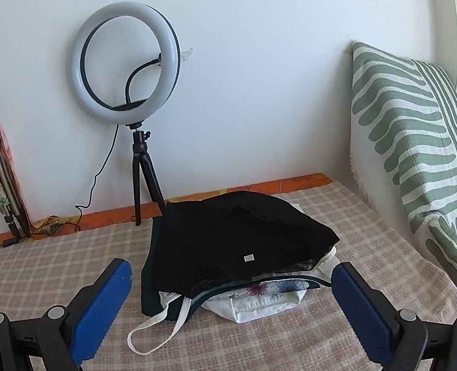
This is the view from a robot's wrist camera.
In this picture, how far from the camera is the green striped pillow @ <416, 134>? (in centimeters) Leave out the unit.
44.2

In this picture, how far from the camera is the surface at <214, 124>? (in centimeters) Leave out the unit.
52.4

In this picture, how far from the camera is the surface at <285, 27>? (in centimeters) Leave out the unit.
43.8

